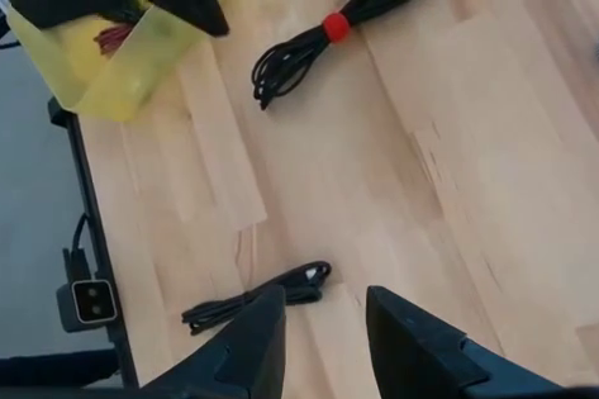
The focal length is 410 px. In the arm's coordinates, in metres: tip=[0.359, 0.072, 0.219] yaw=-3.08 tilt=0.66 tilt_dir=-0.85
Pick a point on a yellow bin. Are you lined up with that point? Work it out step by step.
Yellow bin: pixel (101, 86)
Spot straight below the gripper: (433, 293)
Gap right in the image ≈ -0.296 m
Gap up in the image ≈ 0.204 m
Image right, in the arm's axes = (cos(yaw), sin(yaw)) = (cos(-3.08), sin(-3.08)) = (-0.998, -0.062)
Image up, in the arm's axes = (-sin(yaw), cos(yaw)) = (0.062, -0.998)
Move = gap right × image right + gap up × image up = -0.296 × (-0.998, -0.062) + 0.204 × (0.062, -0.998) = (0.308, -0.185) m
Goal = tip + move = (0.359, 0.072) + (0.308, -0.185) = (0.667, -0.113) m
Length of the move = √(0.308² + (-0.185)²) = 0.359 m
Lined up (within 0.02 m)? 0.359 ≥ 0.02, so no
